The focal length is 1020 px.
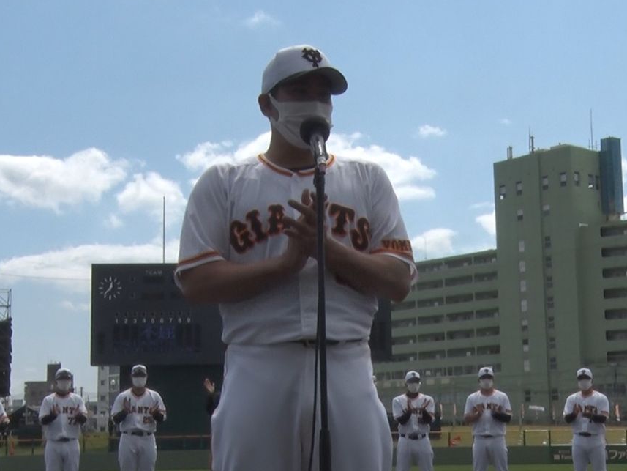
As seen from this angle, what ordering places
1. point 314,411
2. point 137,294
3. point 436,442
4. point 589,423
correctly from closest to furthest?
point 314,411, point 589,423, point 137,294, point 436,442

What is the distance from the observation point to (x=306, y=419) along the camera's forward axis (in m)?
3.25

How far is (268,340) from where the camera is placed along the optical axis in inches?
131

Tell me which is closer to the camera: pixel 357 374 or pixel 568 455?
pixel 357 374

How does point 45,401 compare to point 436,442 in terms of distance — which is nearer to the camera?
point 45,401

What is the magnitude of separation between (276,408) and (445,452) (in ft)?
105

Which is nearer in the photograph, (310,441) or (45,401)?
(310,441)

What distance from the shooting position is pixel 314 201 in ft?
10.5

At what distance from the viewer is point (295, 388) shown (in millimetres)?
3256

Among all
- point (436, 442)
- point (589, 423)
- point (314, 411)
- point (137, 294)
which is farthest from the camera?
point (436, 442)

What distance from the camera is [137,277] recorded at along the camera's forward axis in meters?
33.6

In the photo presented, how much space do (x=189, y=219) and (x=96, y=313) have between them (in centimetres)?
3052

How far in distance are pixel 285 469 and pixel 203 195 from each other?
98 centimetres

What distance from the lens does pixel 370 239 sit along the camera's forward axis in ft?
11.7

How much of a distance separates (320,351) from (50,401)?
1590 centimetres

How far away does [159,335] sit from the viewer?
33.3 meters

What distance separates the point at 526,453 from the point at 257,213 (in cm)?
3203

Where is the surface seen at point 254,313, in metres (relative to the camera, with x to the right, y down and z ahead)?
(-0.19, 0.26, 3.36)

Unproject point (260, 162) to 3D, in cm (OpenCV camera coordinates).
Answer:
(-19, -26, 361)

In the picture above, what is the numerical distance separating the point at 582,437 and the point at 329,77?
15.7 m

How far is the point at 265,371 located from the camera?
3.28 meters

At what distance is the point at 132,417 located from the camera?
17.9 metres

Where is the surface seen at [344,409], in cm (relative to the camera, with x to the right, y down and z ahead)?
(10, 55, 322)
